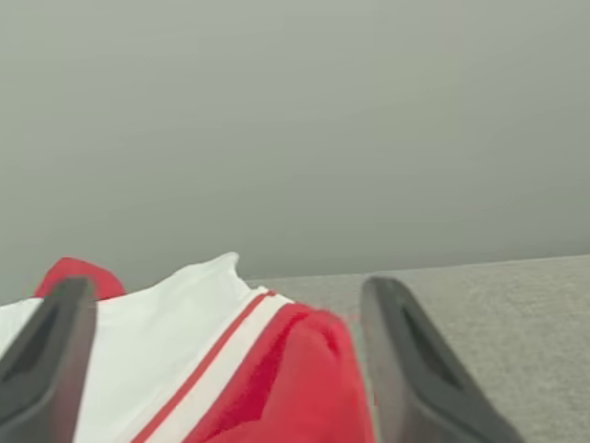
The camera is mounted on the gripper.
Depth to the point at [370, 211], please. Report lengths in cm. Approximately 63.7cm.
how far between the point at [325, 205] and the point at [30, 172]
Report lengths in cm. Approximately 27.0cm.
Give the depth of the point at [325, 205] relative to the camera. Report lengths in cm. Approximately 62.9cm.
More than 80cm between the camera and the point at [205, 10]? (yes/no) No.
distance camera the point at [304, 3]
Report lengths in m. Approximately 0.518m.
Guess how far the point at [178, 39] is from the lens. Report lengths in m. Approximately 0.525m.
